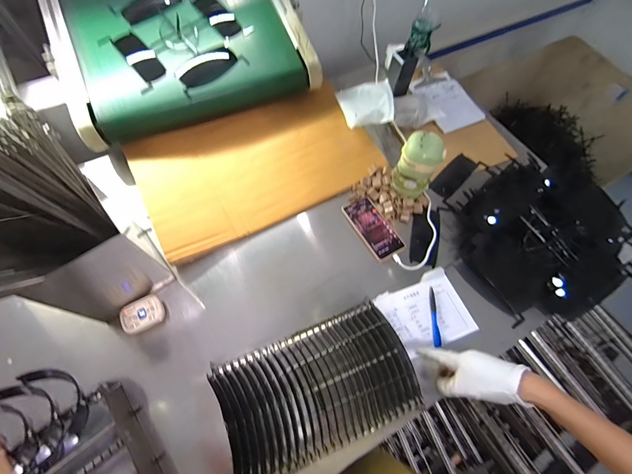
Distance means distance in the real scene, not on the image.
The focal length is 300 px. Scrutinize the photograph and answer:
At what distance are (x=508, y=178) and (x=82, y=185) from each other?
2.941ft

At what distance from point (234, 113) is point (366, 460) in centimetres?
84.1

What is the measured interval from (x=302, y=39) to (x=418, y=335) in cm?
76.8

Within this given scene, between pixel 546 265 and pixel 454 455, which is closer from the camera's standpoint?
pixel 546 265

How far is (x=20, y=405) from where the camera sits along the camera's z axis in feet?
1.466

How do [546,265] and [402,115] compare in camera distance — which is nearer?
[546,265]

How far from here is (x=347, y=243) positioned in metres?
0.683

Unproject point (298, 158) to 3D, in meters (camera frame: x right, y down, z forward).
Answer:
(-0.045, -0.207, 0.785)

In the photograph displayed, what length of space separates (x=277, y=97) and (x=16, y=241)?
619 mm

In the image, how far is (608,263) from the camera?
2.163 ft

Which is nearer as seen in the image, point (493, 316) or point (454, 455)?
point (493, 316)

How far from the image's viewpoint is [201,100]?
726 mm

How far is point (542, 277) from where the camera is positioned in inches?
25.08

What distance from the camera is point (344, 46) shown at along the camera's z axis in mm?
1063

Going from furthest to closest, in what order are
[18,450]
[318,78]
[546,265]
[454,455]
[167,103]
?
[454,455], [318,78], [167,103], [546,265], [18,450]

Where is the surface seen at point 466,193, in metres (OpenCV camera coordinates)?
(0.357, -0.102, 0.706)

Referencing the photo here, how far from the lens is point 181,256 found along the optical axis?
24.79 inches

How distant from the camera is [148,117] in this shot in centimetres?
69.9

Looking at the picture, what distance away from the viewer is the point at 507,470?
0.661 m

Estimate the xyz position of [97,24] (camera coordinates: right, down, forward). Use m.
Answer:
(-0.530, -0.514, 0.723)

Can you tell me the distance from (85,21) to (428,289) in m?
1.018

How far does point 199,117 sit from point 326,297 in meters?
0.548

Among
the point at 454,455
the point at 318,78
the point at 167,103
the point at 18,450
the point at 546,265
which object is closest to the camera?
the point at 18,450
